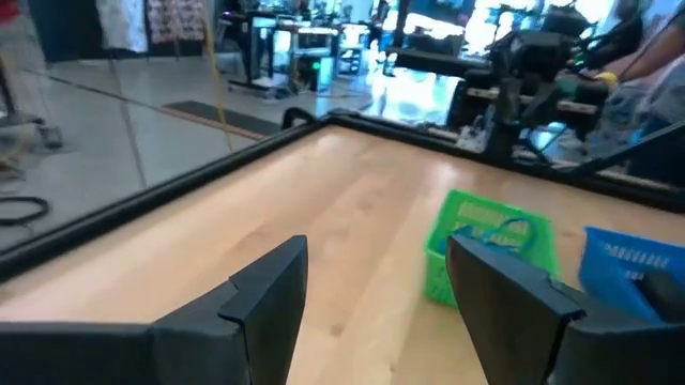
The camera is separated from the spot at (482, 287) by 8 centimetres.
The depth of the spot at (625, 184) exceeds that of the spot at (602, 105) by 19 centimetres.
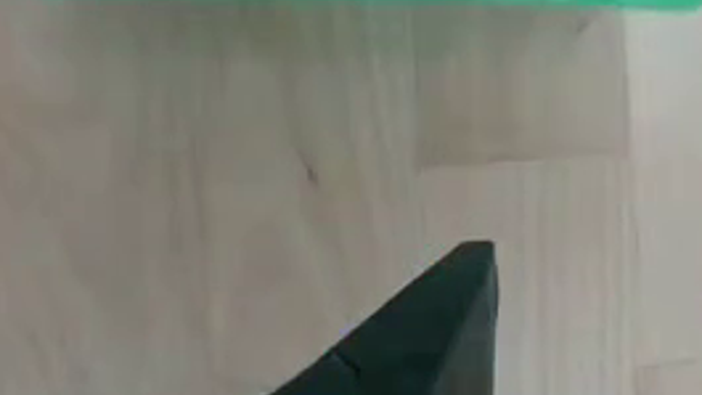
The camera is separated from the spot at (568, 184) by 19 centimetres.
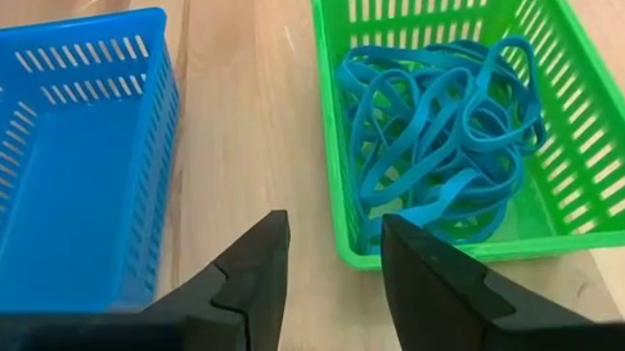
The camera is separated from the spot at (353, 104) by 20 centimetres.
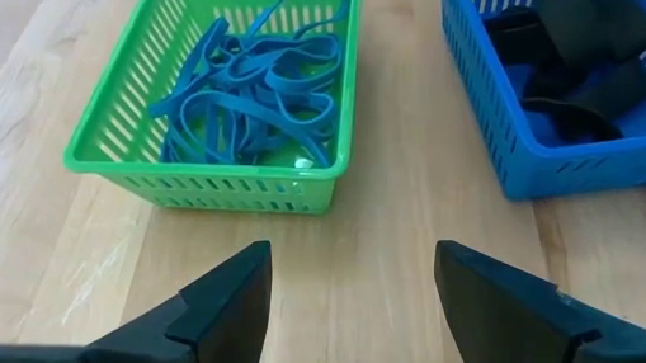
The camera is separated from the spot at (108, 199) by 22 centimetres.
